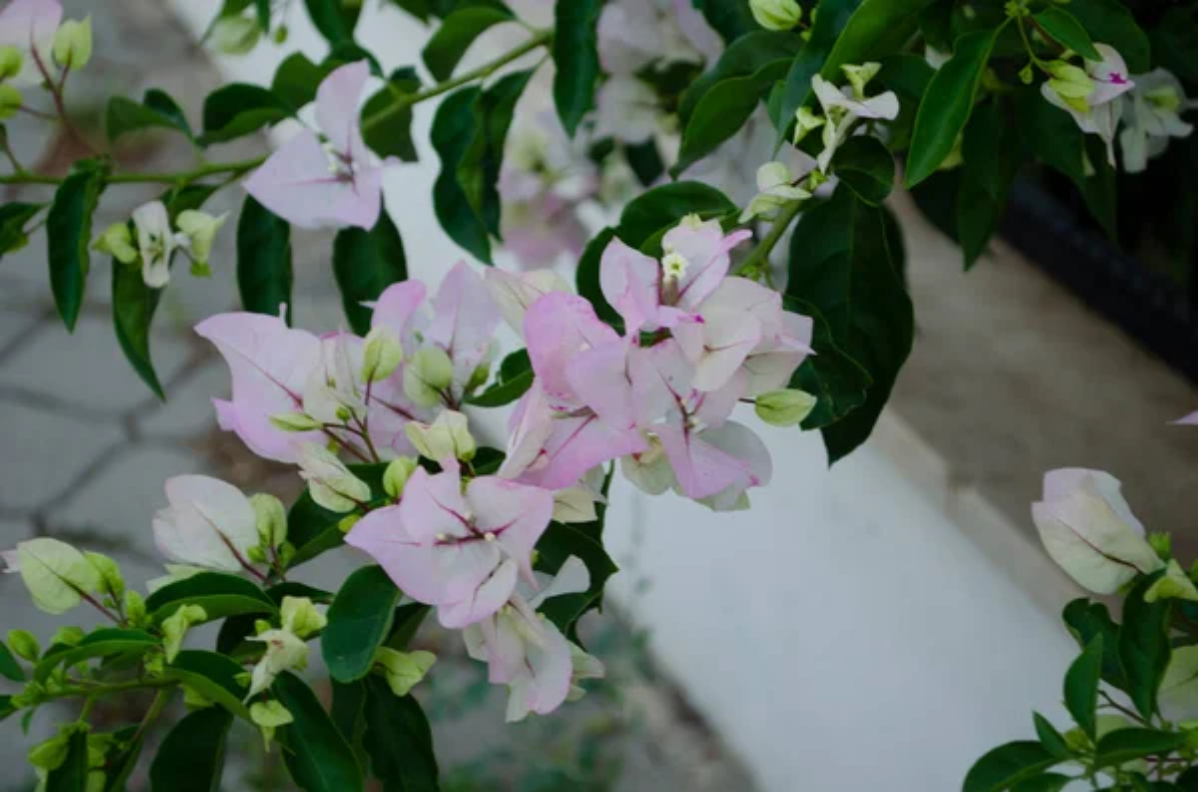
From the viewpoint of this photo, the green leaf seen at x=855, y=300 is 75.9 cm away.
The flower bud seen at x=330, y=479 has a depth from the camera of 65.7 cm.
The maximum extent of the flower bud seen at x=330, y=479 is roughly 2.3 cm.
